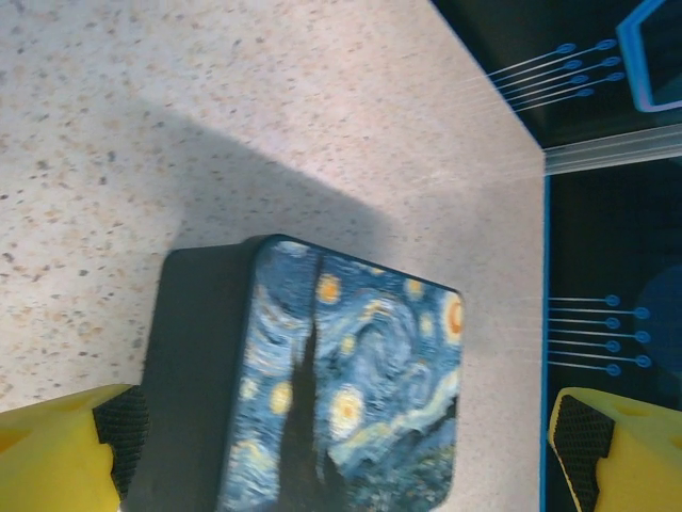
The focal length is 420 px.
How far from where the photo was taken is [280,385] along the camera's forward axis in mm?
154

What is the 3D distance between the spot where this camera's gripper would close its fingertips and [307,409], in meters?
0.076

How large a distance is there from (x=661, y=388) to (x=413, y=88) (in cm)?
58.6

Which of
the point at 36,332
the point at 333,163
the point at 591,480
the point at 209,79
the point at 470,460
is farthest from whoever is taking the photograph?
the point at 470,460

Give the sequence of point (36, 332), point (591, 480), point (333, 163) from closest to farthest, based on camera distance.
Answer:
point (591, 480) → point (36, 332) → point (333, 163)

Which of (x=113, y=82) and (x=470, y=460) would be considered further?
(x=470, y=460)

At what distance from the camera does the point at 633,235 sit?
67.1cm

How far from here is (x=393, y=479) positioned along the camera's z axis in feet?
0.678

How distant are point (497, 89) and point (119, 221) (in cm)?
56.6

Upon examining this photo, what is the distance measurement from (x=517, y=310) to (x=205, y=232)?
49.1 centimetres

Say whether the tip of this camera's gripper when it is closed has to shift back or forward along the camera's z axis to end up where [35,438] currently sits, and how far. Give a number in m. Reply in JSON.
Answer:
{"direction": "back", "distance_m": 0.026}

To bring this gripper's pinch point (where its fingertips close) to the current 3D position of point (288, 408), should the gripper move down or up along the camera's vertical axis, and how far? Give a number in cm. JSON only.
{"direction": "down", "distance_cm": 2.3}

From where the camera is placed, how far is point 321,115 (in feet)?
0.941

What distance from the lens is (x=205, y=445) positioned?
0.470 ft

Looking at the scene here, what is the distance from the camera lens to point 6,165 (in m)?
0.154

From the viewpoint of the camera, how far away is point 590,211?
0.719m

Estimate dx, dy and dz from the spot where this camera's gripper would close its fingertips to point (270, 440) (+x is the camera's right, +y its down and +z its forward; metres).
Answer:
(-0.027, 0.032, 0.056)

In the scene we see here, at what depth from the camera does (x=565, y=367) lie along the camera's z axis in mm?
697

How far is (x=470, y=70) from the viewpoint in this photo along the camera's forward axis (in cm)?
48.9

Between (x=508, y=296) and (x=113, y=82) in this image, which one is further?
(x=508, y=296)

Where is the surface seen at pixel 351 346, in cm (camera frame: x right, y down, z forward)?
(0.5, 4.0, 18.5)

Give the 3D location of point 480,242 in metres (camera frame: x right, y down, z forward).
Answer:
(0.165, -0.015, 0.490)

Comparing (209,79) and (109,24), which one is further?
(209,79)

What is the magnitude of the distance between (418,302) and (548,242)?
608 millimetres

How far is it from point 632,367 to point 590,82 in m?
0.432

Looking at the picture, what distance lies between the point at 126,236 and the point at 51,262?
0.031 m

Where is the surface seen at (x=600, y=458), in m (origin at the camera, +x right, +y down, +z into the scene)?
(0.049, 0.038, 0.077)
